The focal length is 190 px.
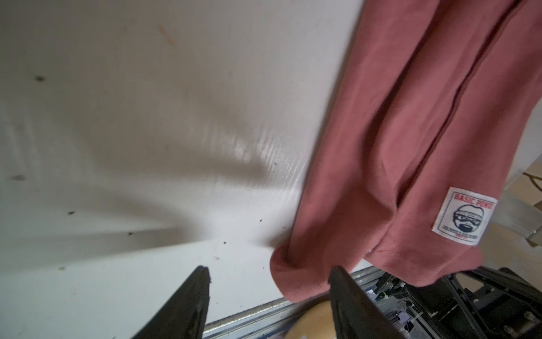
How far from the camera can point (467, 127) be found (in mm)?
146

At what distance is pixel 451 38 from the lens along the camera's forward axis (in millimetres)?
95

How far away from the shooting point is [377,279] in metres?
0.333

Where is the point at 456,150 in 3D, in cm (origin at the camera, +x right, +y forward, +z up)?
(15.2, 15.4, 1.4)

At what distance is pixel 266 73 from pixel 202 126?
3.5 centimetres

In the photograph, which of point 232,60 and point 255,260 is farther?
point 255,260

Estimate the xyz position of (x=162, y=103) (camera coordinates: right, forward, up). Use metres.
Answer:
(-0.041, 0.071, 0.023)

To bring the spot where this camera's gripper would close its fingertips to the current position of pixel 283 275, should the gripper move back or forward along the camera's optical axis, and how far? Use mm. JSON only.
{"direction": "forward", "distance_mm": 41}

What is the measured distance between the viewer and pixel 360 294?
0.072m

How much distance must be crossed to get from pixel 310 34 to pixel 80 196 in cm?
11.1

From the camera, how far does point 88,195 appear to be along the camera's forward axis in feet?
0.247

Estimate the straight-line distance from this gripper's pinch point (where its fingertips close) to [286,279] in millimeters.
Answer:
47

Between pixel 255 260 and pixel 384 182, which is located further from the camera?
pixel 255 260

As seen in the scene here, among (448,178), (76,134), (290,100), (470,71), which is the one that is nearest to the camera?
(76,134)

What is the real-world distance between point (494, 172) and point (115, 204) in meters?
0.257

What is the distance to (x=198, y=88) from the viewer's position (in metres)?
0.074

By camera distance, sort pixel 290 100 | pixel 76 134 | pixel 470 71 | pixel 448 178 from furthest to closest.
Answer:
pixel 448 178 → pixel 470 71 → pixel 290 100 → pixel 76 134

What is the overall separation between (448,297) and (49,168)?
0.501m

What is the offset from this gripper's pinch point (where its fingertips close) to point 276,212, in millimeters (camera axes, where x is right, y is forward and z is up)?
(5, 36, 23)

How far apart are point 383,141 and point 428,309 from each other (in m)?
0.393

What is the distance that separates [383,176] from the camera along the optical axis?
0.407 ft

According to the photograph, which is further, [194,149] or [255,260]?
[255,260]

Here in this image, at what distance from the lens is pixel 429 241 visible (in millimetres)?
180

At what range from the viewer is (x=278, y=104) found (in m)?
0.090

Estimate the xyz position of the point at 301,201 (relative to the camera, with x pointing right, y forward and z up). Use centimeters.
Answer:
(2.2, 13.2, -2.1)

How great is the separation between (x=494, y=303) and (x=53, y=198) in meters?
0.346

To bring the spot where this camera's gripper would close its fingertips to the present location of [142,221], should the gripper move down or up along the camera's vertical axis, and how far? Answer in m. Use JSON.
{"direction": "up", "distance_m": 0.027}
